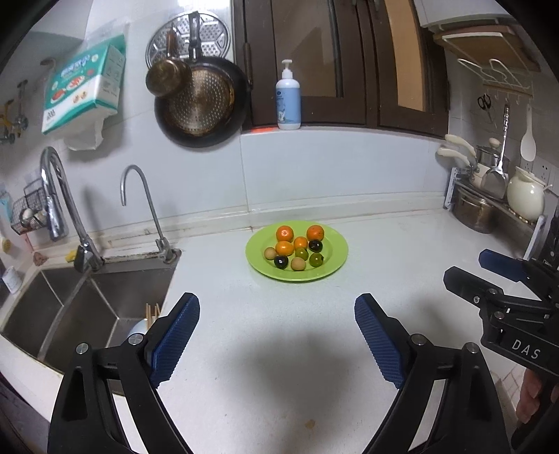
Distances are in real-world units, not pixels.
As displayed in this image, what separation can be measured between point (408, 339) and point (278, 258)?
1.140ft

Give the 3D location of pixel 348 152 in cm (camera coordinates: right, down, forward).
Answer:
(19.0, -22.4, 51.7)

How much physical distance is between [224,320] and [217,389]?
122mm

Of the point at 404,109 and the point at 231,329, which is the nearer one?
the point at 231,329

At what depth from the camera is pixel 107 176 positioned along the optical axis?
443mm

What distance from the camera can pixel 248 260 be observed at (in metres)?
0.457

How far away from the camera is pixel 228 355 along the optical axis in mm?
267

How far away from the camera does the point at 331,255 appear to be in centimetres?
43.7

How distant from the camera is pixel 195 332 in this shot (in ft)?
0.985

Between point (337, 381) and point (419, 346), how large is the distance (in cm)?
21.3

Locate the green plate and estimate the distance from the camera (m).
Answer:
[334,265], 0.398 m

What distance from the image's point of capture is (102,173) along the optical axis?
436 millimetres

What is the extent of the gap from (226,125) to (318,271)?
36.0 centimetres

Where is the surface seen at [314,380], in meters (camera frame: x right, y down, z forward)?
(0.048, 0.184, 0.228)

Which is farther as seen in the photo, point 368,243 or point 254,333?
point 368,243

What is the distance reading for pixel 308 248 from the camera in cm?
46.9

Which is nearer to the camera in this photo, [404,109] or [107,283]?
[107,283]

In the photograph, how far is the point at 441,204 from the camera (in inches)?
24.59
